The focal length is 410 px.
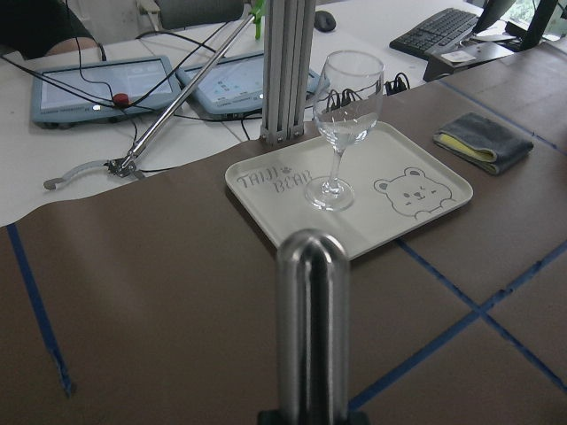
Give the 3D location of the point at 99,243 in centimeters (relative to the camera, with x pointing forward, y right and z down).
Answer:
(49.2, -22.0, 3.4)

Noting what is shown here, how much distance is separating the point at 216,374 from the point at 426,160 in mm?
448

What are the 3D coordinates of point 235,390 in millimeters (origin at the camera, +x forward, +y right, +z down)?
(382, -45, 163)

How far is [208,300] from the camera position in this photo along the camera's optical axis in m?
0.447

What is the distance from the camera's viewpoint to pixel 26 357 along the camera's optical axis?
0.390m

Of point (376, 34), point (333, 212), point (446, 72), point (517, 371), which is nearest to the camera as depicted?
point (517, 371)

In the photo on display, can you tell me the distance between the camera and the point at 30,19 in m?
1.125

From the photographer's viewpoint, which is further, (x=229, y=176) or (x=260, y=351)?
(x=229, y=176)

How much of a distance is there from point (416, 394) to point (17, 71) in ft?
3.522

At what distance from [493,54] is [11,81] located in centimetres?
116.5

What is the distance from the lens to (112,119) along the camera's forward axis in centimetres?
84.8

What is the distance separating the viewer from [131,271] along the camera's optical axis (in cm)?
46.7

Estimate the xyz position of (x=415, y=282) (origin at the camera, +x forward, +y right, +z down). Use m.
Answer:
(0.484, 0.155, 0.080)

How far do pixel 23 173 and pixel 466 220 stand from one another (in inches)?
28.46

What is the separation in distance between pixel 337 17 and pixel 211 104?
70.9 centimetres

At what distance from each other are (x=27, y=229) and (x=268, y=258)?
295 millimetres

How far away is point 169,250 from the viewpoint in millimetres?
492

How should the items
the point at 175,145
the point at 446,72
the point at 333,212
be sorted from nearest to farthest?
the point at 333,212 → the point at 175,145 → the point at 446,72

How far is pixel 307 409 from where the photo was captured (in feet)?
0.370

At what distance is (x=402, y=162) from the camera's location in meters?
0.640

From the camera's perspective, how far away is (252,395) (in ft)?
1.248

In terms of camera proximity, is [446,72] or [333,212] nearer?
[333,212]
